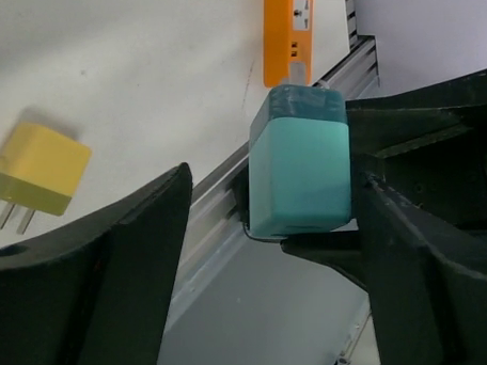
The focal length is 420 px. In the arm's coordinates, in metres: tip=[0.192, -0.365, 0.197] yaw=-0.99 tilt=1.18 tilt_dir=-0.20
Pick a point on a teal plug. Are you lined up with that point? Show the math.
Teal plug: pixel (298, 162)
Going straight down, the gripper lands at: (25, 131)
Offset right in the picture ≈ -0.011 m (as if seen from straight overhead; perspective puts the point's pixel right of the landing spot)
Offset up in the picture ≈ 0.010 m (as if seen from straight overhead; perspective puts the point's pixel below the landing spot)
Picture right, in the arm's axes = (cos(yaw), sin(yaw)) = (cos(-0.99), sin(-0.99)) = (0.549, -0.836)
Picture up, in the arm's axes = (-sin(yaw), cos(yaw)) = (0.836, 0.549)
Move = offset right * picture right + offset up * picture up = -0.011 * (0.549, -0.836) + 0.010 * (0.836, 0.549) = (0.002, 0.015) m
New position = tip + move = (0.192, -0.365) + (0.002, 0.015) = (0.194, -0.350) m
Distance to move = sqrt(0.002^2 + 0.015^2) = 0.015 m
Lined up (within 0.02 m)? 0.015 < 0.02, so yes
